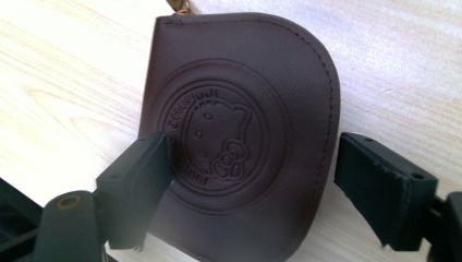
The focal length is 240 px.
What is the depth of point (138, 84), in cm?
13.4
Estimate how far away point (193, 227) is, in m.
0.103
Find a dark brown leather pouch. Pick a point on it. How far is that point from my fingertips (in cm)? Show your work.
Where the fingertips would meet: pixel (249, 149), depth ≈ 11.2 cm
Dark brown leather pouch: pixel (241, 102), depth ≈ 9.3 cm
Forward = object depth - fingertip depth = 9.3 - 11.2 = -1.9 cm
Right of the fingertips ≈ -0.5 cm
Down from the fingertips ≈ -2.0 cm
Straight-line distance = sqrt(forward^2 + right^2 + down^2) = sqrt((-1.9)^2 + (-0.5)^2 + (-2.0)^2) = 2.8 cm
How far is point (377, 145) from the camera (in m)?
0.081
